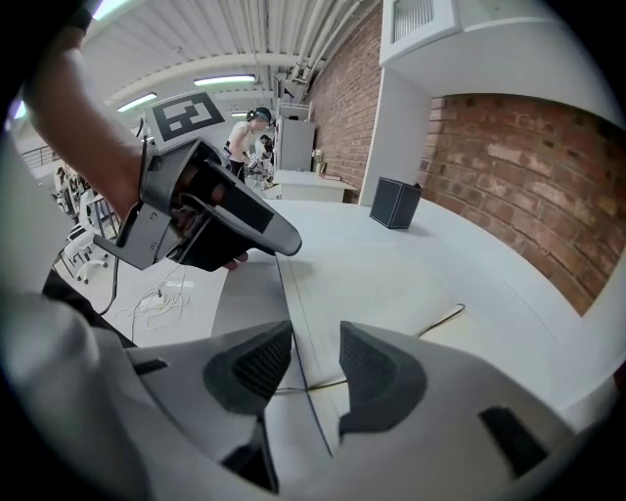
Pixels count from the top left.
Input: What's the depth to the spot at pixel x=409, y=233?
Output: 36.6 cm.
Input: What's the depth to the thin ribbon @ x=442, y=320?
Output: 12.9 cm.
Input: What's the depth to the spot at pixel x=354, y=296?
Output: 14.8 cm.
